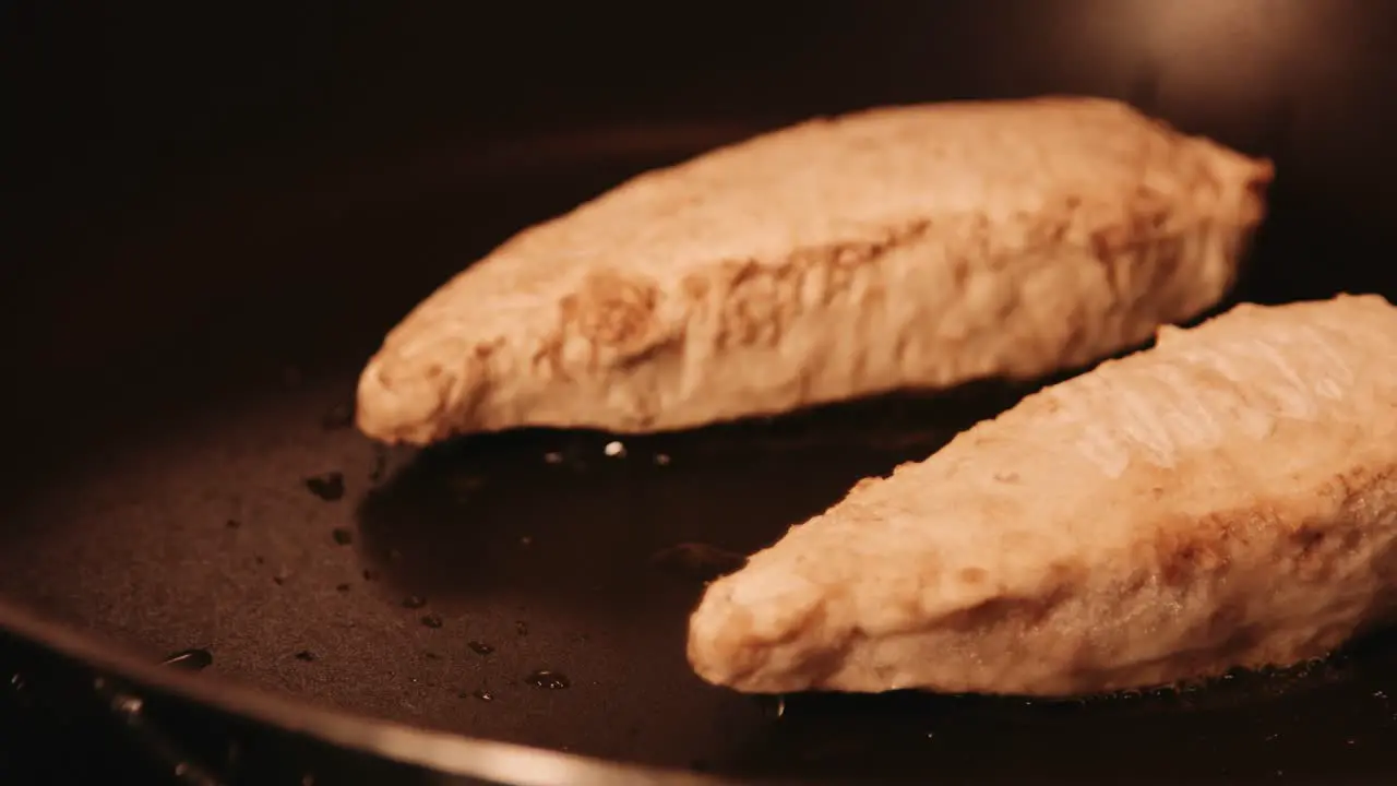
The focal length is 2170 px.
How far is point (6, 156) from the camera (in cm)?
36.0
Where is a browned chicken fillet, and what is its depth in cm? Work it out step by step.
Pixel: (826, 273)
Opposite edges: (365, 371), (1266, 182)
Span in the image = √((1266 - 365)² + (371 - 182)²) = 921 px
Actual span ≈ 13.5 cm
Distance = focal length × actual span / span in the image = 2170 × 13.5 / 921 = 31.8 cm
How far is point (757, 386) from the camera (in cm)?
31.6
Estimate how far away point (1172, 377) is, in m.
0.284
